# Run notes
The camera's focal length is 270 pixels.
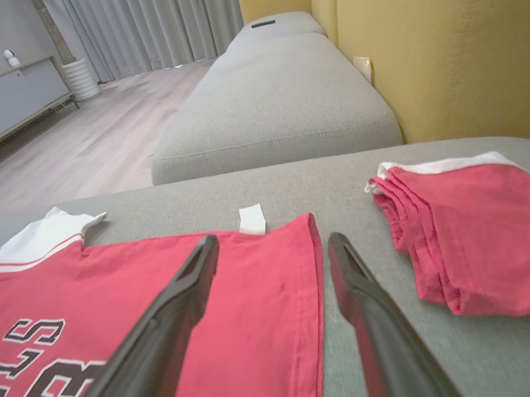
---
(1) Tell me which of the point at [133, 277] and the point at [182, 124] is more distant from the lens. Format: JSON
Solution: {"answer": "point at [182, 124]"}
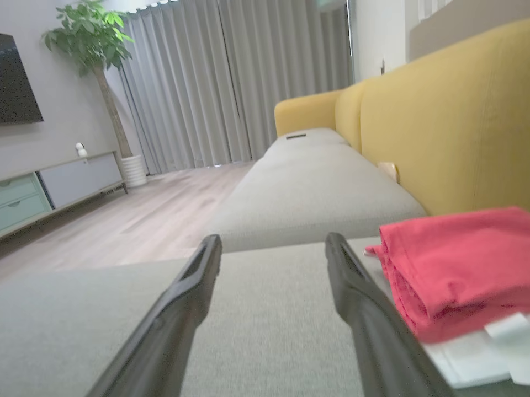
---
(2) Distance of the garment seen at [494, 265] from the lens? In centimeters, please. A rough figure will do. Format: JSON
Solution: {"answer_cm": 20}
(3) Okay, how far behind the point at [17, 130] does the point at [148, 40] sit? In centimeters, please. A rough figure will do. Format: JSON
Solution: {"answer_cm": 133}
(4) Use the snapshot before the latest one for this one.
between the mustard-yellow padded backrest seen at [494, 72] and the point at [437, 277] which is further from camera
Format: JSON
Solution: {"answer": "mustard-yellow padded backrest seen at [494, 72]"}
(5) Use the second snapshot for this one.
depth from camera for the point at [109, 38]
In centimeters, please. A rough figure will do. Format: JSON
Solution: {"answer_cm": 294}
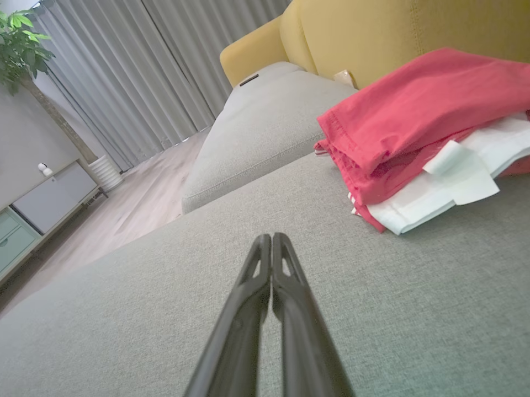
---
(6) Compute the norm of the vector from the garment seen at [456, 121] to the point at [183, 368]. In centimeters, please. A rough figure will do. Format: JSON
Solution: {"answer_cm": 26}
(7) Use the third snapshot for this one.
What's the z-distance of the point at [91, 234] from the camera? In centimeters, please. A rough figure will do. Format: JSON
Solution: {"answer_cm": 210}
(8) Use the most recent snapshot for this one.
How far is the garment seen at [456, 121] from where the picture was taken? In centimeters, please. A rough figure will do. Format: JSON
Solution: {"answer_cm": 19}
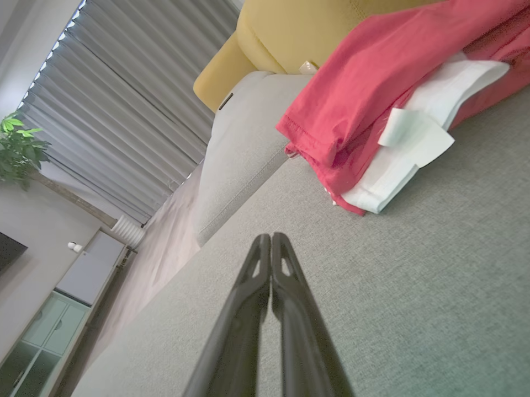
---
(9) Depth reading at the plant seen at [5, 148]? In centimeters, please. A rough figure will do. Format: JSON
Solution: {"answer_cm": 268}
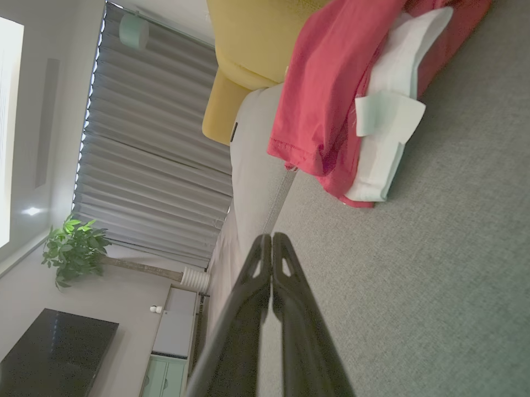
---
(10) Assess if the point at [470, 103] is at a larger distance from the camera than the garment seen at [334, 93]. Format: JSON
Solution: {"answer": false}
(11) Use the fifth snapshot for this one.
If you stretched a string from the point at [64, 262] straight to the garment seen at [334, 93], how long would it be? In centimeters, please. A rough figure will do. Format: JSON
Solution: {"answer_cm": 375}
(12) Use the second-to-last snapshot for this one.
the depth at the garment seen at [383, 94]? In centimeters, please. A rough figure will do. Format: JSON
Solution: {"answer_cm": 20}
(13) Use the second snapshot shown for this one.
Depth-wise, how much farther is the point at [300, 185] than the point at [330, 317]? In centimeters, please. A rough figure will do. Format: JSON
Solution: {"answer_cm": 56}
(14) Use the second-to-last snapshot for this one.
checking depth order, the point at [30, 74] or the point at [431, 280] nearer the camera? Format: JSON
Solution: {"answer": "point at [431, 280]"}
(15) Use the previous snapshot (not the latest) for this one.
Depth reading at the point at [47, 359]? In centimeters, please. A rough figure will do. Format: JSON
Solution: {"answer_cm": 175}
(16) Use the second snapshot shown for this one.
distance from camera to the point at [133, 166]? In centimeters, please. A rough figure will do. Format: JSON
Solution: {"answer_cm": 332}
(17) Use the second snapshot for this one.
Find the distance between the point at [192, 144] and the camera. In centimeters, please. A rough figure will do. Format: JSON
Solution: {"answer_cm": 394}
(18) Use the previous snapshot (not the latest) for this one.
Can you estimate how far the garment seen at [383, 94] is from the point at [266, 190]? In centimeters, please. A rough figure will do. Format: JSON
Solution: {"answer_cm": 24}
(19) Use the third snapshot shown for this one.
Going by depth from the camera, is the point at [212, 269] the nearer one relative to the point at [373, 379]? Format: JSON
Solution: {"answer": false}
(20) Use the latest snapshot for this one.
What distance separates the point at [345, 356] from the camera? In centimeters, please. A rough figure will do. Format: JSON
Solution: {"answer_cm": 18}
